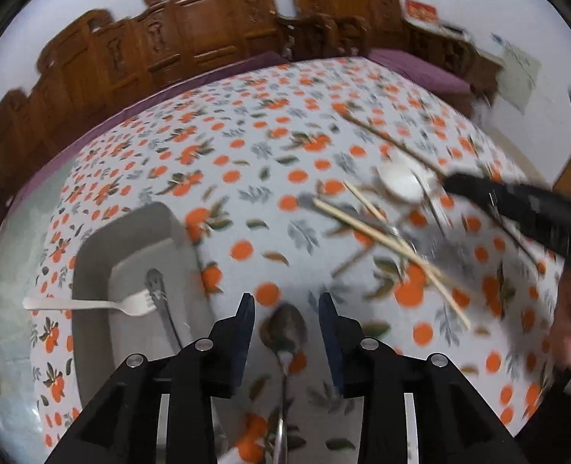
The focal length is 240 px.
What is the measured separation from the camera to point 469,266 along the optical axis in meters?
0.177

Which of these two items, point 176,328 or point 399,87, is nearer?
point 176,328

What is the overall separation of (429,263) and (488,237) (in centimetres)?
9.9

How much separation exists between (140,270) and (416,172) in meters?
0.316

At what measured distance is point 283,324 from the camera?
0.551ft

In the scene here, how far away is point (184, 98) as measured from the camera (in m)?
0.457

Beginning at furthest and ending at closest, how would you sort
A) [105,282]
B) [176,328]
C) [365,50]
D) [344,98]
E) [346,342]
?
[365,50]
[344,98]
[105,282]
[176,328]
[346,342]

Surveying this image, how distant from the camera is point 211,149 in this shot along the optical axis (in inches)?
12.13

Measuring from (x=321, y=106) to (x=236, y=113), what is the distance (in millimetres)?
143

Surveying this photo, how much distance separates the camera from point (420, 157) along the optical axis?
26.3cm

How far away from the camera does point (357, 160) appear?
0.267 meters

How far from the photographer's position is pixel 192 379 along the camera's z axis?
5.9cm

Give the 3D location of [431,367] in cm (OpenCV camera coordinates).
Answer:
(4.9, 4.5, 5.9)

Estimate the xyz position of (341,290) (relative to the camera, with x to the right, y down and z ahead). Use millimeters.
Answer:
(45, 47, 183)

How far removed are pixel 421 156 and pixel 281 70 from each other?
41.5 cm

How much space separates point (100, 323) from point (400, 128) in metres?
0.452

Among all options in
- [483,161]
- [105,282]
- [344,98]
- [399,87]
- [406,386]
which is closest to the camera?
[406,386]

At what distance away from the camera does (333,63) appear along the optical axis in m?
0.498

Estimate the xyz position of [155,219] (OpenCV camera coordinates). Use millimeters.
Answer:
(-121, -13, 197)

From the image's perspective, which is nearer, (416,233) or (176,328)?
(176,328)

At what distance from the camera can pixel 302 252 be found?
0.675 feet

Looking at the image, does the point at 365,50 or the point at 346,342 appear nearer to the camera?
the point at 346,342

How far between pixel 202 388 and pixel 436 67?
4.646 ft
